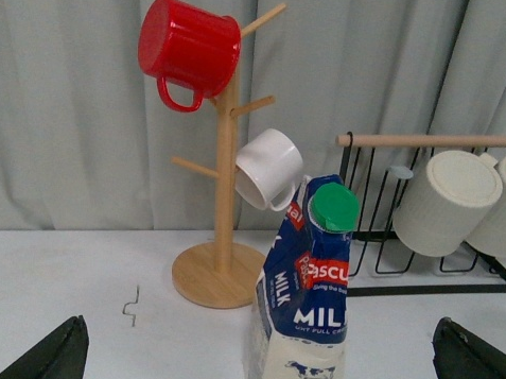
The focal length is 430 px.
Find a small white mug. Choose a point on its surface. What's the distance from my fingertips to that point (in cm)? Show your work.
Where the fingertips would meet: pixel (251, 321), depth ~ 10.2 cm
Small white mug: pixel (449, 197), depth ~ 41.6 cm
Forward = object depth - fingertip depth = 41.6 - 10.2 = 31.4 cm
Right of the fingertips ~ 22.4 cm
Down from the fingertips ~ -5.5 cm
Distance = sqrt(forward**2 + right**2 + down**2) = sqrt(31.4**2 + 22.4**2 + (-5.5)**2) = 39.0 cm
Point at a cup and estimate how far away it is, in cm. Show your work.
Position in the image: (269, 164)
Opposite edges: (255, 207), (280, 132)
Apparent size = sqrt((280 - 255)**2 + (207 - 132)**2) = 79 px
Physical size ~ 9.1 cm
Distance from the camera = focal length * physical size / apparent size = 430 * 9.1 / 79 = 49.5 cm
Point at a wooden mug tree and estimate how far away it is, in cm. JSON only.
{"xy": [215, 273], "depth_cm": 52.7}
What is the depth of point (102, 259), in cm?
57.4
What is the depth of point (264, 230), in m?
0.64
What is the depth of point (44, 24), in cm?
44.3
